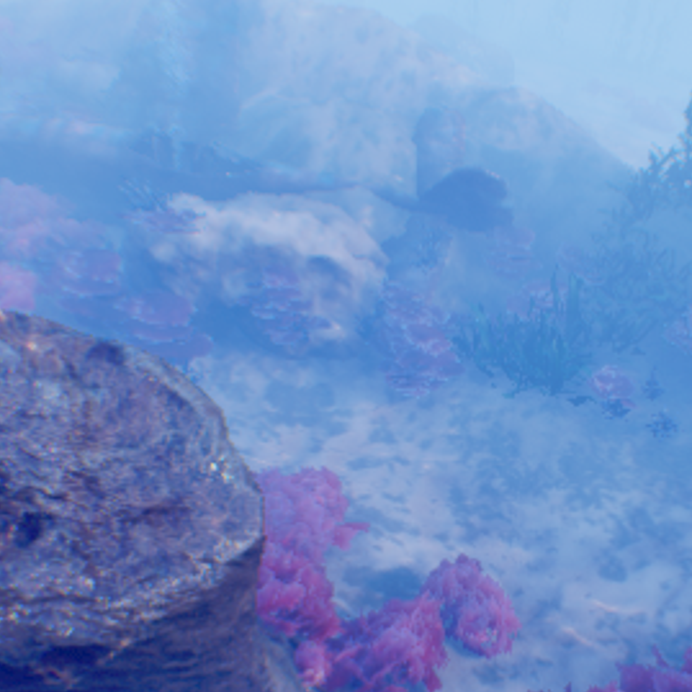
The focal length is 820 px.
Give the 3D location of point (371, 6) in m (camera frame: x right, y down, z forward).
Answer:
(2.32, -20.99, 56.34)

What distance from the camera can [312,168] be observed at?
17.7m

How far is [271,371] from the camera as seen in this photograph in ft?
50.5

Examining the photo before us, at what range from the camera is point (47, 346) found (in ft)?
20.7

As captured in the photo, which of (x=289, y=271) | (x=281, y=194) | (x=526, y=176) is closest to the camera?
(x=289, y=271)

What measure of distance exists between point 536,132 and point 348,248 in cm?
642

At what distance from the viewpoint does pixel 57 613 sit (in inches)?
216

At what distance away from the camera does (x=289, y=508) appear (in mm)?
10707

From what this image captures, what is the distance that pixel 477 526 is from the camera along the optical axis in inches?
477

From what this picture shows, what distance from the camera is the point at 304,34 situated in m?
23.0

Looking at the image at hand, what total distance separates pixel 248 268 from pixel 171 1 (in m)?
9.04

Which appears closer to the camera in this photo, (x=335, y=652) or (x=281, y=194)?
(x=335, y=652)

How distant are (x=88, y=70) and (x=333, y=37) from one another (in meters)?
5.86

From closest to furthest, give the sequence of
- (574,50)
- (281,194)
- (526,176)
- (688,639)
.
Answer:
(688,639) → (281,194) → (526,176) → (574,50)

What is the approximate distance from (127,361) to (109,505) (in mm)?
1135

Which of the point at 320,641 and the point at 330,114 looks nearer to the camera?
the point at 320,641

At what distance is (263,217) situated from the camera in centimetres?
1595

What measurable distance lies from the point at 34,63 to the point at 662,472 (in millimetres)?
19684

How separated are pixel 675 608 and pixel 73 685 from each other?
7.10 m

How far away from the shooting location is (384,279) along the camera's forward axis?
16.3 meters

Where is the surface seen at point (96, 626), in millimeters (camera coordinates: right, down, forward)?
(-1557, 1843, 5550)

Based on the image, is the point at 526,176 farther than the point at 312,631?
Yes

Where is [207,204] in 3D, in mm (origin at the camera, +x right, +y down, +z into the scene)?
(-2387, -2500, 16837)
